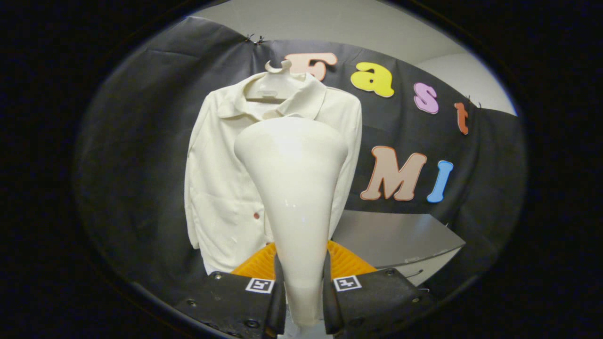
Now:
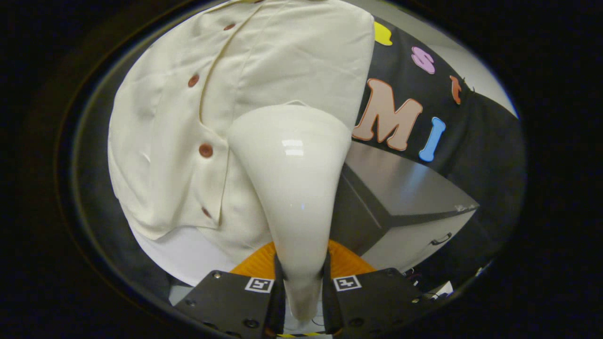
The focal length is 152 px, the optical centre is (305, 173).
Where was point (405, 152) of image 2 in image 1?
[412, 200]
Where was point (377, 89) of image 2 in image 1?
[381, 155]
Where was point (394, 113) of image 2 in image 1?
[398, 172]
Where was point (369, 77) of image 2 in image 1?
[374, 144]
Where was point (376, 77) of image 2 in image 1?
[379, 144]
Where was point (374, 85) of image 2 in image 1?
[377, 153]
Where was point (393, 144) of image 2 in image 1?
[400, 197]
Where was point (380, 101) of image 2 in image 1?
[384, 166]
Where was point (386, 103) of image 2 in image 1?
[390, 166]
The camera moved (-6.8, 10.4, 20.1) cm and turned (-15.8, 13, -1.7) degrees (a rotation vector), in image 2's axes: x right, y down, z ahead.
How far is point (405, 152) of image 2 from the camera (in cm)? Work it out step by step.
Match in image 1: (412, 200)
Lens distortion: too large to triangulate
Depth: about 63.0 cm
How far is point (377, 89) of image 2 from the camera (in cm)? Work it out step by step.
Match in image 1: (381, 155)
Lens distortion: too large to triangulate
Depth: about 46.0 cm
